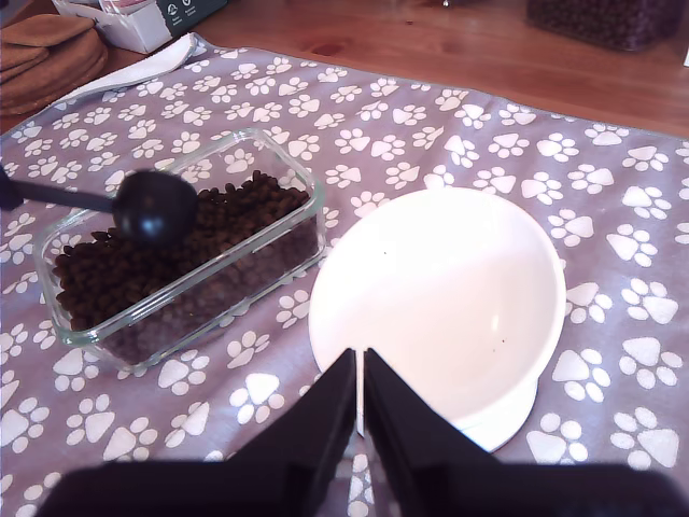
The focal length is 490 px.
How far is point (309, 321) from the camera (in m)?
0.267
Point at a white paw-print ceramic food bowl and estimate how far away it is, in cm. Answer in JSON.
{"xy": [441, 292], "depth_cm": 27.7}
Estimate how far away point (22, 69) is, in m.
0.597
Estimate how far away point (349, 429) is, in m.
0.106
